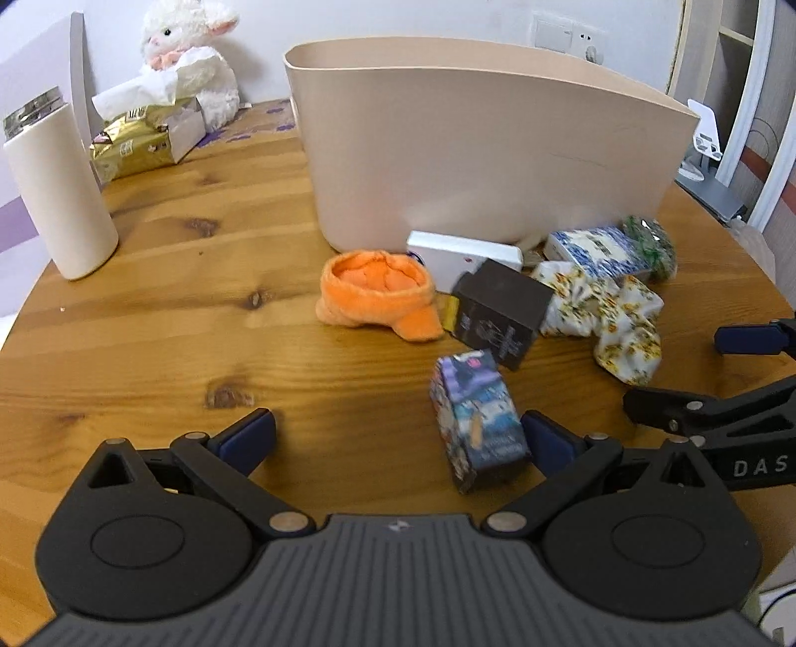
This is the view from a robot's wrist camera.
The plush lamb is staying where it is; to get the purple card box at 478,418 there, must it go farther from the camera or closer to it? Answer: farther
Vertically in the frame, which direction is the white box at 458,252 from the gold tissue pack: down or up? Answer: down
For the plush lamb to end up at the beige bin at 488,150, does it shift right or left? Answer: right
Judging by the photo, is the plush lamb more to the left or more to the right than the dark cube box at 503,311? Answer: left
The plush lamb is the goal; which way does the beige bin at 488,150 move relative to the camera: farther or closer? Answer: farther
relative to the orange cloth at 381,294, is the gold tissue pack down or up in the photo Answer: up
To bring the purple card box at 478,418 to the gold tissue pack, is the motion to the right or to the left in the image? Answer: left
